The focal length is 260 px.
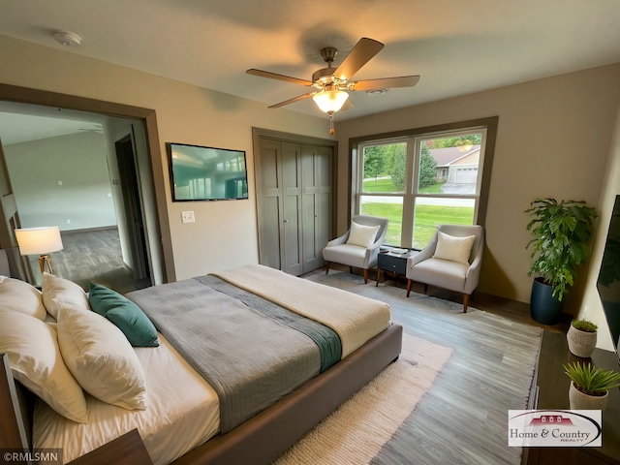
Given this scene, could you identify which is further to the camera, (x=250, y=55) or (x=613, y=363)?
(x=250, y=55)

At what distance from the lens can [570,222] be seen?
2.33m

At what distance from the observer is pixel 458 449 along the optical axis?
4.74 ft

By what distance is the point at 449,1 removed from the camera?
1.51 m

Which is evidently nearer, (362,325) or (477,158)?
(362,325)

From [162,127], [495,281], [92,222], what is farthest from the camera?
[92,222]

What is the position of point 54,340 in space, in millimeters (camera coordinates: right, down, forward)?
(-1110, 470, 1133)

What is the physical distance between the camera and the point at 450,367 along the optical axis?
2.09 meters

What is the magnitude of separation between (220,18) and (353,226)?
3.14 meters

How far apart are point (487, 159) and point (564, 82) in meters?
0.91

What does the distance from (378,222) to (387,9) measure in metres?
2.83

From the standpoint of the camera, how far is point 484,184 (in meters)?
3.20

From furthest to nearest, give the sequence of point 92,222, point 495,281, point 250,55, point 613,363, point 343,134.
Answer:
point 92,222 → point 343,134 → point 495,281 → point 250,55 → point 613,363

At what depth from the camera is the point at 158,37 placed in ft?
6.12

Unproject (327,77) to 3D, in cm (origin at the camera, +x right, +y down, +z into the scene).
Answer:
(13, -115, 193)

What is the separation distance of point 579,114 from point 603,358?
95.6 inches

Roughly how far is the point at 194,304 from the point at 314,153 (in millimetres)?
3051

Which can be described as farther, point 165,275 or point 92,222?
point 92,222

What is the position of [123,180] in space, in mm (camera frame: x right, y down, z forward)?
(-2594, -721, 3623)

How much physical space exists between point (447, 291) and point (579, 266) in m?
1.33

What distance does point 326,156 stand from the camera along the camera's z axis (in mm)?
4449

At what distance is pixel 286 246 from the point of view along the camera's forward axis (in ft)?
13.1

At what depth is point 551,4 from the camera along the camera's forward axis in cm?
154
